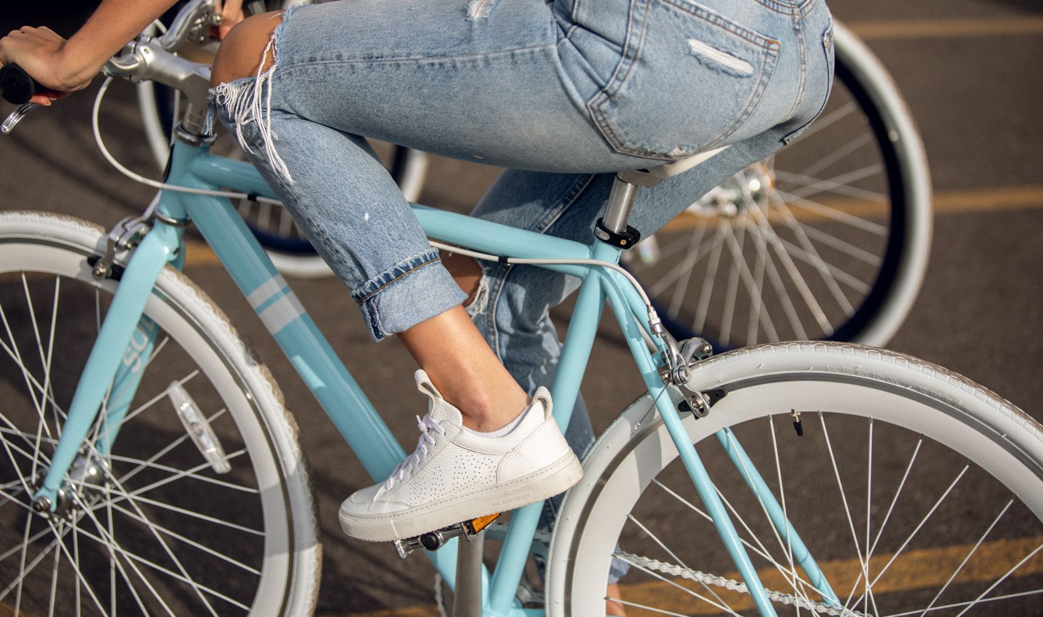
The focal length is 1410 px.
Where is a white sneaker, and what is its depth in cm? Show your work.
Position in the image: (463, 473)
Edges: (340, 517), (563, 438)
Size in pixels = sqrt((563 - 340)^2 + (517 - 438)^2) = 237 px
Actual size: about 26.6 cm
Distance = focal length * actual size / size in pixels = 1410 * 26.6 / 237 = 158.3 cm
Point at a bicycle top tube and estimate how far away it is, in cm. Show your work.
Position in the image: (425, 214)
Edges: (171, 164), (587, 258)
Size in pixels = sqrt((587 - 171)^2 + (258 - 164)^2) = 426 px
Actual size: about 49.5 cm
Distance = focal length * actual size / size in pixels = 1410 * 49.5 / 426 = 163.8 cm
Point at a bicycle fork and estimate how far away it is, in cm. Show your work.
Position in the image: (112, 359)
Edges: (49, 512), (170, 223)
Size in pixels = sqrt((170 - 49)^2 + (512 - 223)^2) = 313 px
Actual size: about 39.4 cm
Distance = focal length * actual size / size in pixels = 1410 * 39.4 / 313 = 177.5 cm
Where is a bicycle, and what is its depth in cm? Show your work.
Position in the image: (757, 229)
Edges: (163, 160), (926, 223)
Size in pixels = sqrt((926 - 163)^2 + (223 - 160)^2) = 766 px
Actual size: about 154.9 cm
Distance = focal length * actual size / size in pixels = 1410 * 154.9 / 766 = 285.1 cm
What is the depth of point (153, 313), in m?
1.765
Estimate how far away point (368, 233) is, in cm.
151.4
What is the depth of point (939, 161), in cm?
338.0
